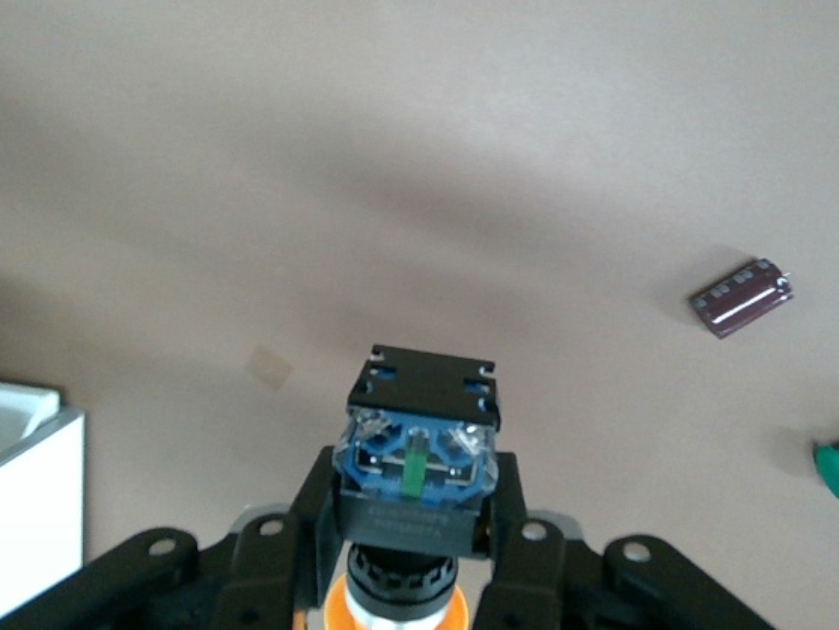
First claim: the dark red cylinder near (743, 297) is nearer the camera than the yellow button near (419, 472). Second claim: the yellow button near (419, 472) is nearer the camera than the dark red cylinder near (743, 297). Which is true, the second claim or the first claim?
The second claim
With the camera held level facing north, which way from centre lies the dark red cylinder near (743, 297), east or west?
East
Would shifting the dark red cylinder near (743, 297) a little to the right in the picture bring it closer to the yellow button near (419, 472) there?
No
A rangefinder aimed at the dark red cylinder near (743, 297) accidentally measured the yellow button near (419, 472) instead. Is the resulting reading for the dark red cylinder near (743, 297) too high or too low?
Too low
